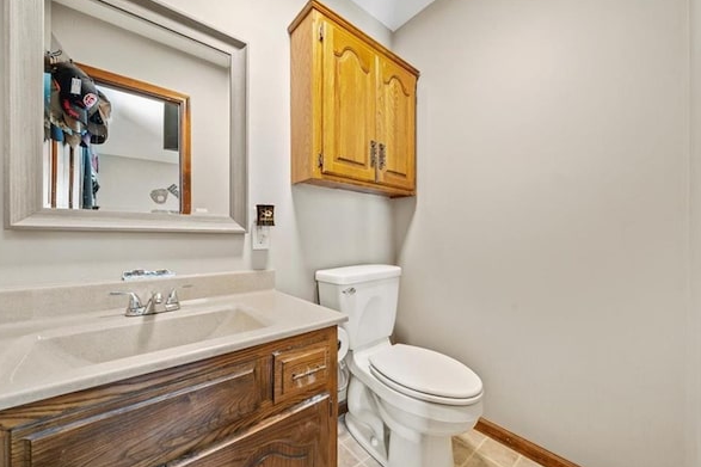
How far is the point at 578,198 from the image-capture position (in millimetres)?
1118

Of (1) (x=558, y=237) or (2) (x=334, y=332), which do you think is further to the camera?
(1) (x=558, y=237)

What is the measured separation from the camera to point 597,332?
3.52 feet

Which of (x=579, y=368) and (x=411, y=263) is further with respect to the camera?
(x=411, y=263)

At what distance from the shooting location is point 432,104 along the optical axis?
1577mm

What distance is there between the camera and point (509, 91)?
1.30m

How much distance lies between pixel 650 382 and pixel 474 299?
24.7 inches

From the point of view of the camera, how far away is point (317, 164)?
1180mm

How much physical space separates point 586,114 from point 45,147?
1.82 meters

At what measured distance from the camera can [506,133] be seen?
1303 mm

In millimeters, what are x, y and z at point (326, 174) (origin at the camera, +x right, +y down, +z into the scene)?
(-104, -251, 1215)

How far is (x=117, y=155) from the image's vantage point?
92cm

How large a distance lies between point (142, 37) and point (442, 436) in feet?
5.73

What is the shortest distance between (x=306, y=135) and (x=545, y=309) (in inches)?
49.2

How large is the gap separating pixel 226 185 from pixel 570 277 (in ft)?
4.68

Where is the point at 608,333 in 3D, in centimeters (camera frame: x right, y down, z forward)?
(96, 37, 105)

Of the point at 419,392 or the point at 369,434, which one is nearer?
the point at 419,392

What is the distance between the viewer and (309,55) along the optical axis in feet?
3.88

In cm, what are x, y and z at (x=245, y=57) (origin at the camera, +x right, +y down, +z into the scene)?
(-43, -72, 116)

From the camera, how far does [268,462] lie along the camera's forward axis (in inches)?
27.6

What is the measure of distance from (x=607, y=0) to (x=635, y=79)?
325 millimetres

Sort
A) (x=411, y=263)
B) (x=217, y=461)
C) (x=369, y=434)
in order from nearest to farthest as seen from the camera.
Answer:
(x=217, y=461)
(x=369, y=434)
(x=411, y=263)

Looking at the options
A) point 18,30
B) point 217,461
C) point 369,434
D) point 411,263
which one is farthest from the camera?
point 411,263
